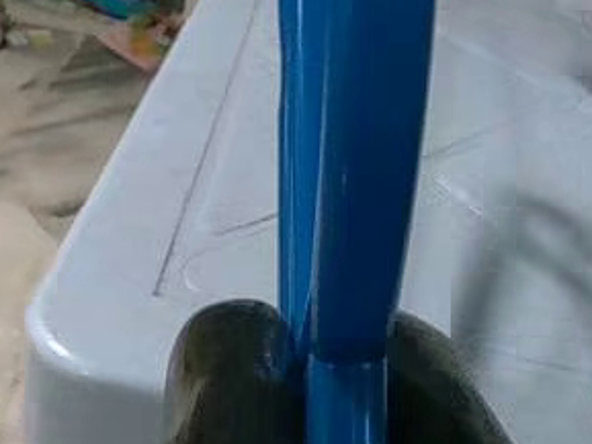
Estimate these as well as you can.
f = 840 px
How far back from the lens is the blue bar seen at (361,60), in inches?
2.4 inches from the camera.

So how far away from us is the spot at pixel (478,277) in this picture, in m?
0.244 metres or so.

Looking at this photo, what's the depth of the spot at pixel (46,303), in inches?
I'd estimate 7.7 inches.

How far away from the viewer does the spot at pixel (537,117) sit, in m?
That's 0.345 metres.

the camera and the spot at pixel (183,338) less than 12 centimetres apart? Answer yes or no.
Yes

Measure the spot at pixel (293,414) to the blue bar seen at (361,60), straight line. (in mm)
Around 30 millimetres, point to point.

